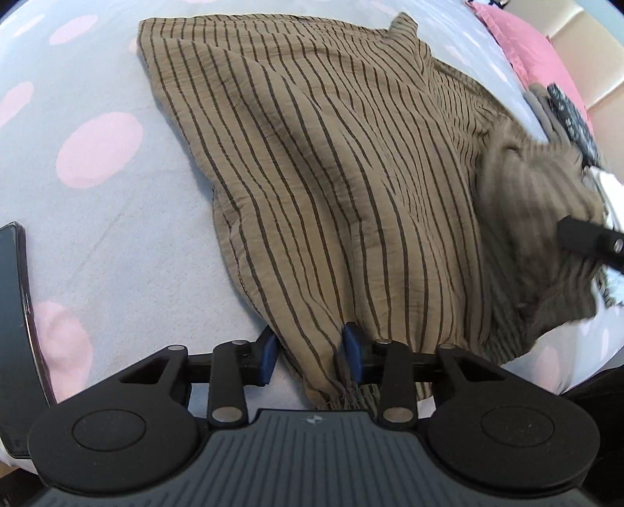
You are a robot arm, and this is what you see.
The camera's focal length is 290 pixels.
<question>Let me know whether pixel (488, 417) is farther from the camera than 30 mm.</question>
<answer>yes</answer>
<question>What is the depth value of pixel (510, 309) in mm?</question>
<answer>183 mm</answer>
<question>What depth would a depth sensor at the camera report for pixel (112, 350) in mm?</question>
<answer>117 mm</answer>
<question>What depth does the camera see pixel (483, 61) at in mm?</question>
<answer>454 mm</answer>
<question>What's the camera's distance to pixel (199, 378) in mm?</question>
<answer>89 mm</answer>
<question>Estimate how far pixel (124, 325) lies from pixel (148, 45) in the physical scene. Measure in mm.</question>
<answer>232 mm</answer>
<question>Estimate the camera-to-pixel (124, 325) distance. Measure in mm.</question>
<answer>123 mm</answer>
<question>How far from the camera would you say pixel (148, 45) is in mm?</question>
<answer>171 mm</answer>
